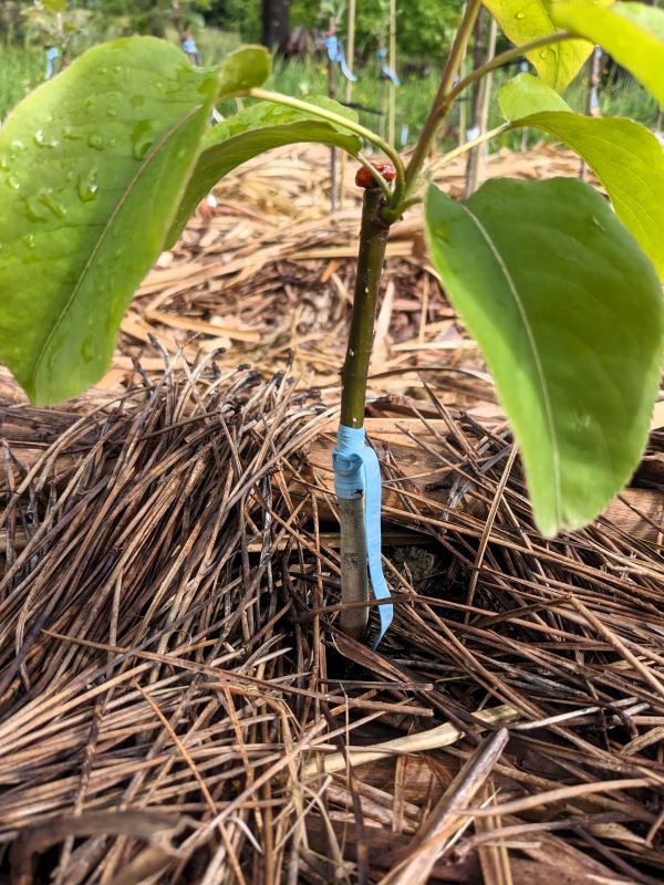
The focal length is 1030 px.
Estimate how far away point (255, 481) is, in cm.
35.3
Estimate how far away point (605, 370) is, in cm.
24.1
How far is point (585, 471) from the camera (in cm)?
23.8
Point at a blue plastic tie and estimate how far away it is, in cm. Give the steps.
Pixel: (367, 487)
Opposite edges: (348, 427), (379, 642)
Size in the image = √((379 − 348)² + (642 − 427)²) = 217 px
Physical size ≈ 6.4 cm
Depth = focal length × physical size ÷ size in the image = 1030 × 6.4 ÷ 217 = 30.4 cm
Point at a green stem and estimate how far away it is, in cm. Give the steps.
Pixel: (363, 309)
Opposite edges: (350, 426), (376, 187)
Size in the image = √((376 − 350)² + (426 − 187)²) = 240 px
Physical size ≈ 6.7 cm
Depth = focal length × physical size ÷ size in the image = 1030 × 6.7 ÷ 240 = 28.8 cm
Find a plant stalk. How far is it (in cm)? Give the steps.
Pixel: (355, 403)
Opposite edges: (349, 635), (372, 187)
Size in the image = √((372 − 349)² + (635 − 187)²) = 449 px
Physical size ≈ 12.9 cm
Depth = focal length × physical size ÷ size in the image = 1030 × 12.9 ÷ 449 = 29.6 cm
